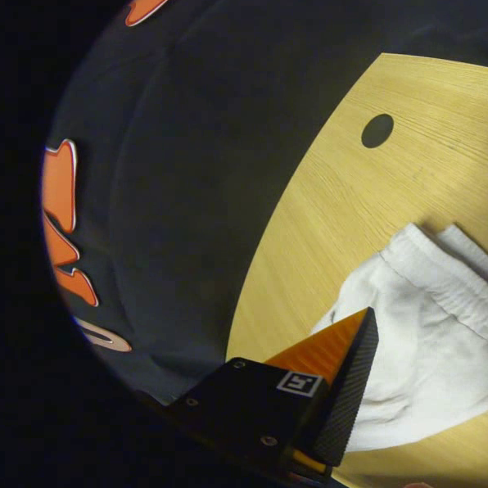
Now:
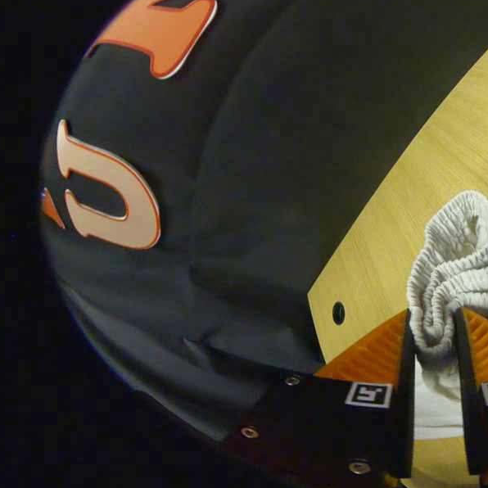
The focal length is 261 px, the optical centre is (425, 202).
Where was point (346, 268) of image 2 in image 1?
[269, 314]
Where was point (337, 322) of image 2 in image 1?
hidden
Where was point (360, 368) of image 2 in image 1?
on the gripper
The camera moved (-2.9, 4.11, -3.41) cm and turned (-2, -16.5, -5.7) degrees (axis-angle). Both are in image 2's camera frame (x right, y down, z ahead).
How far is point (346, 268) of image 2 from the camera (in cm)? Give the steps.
Same point in image 1: (269, 314)
Lens distortion: too large to triangulate
Estimated depth ≈ 46.0 cm
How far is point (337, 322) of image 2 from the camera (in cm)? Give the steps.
Same point in image 1: hidden, so can't triangulate
Estimated depth ≈ 43.0 cm
